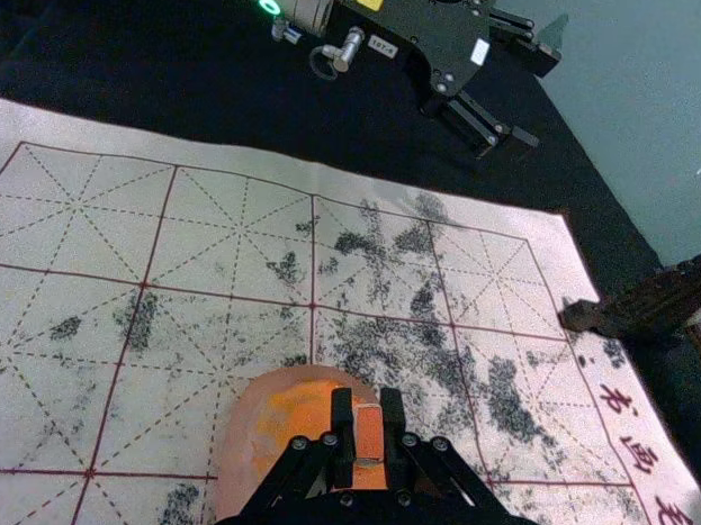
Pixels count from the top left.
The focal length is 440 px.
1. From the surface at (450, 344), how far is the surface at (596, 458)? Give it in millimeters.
Roughly 111 millimetres
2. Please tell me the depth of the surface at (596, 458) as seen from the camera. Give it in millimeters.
Roughly 274 millimetres
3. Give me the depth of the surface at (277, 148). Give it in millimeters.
Roughly 360 millimetres
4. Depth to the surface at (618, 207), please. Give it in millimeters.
Roughly 482 millimetres
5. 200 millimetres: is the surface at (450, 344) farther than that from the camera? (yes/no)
Yes
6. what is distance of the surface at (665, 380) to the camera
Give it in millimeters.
Roughly 336 millimetres
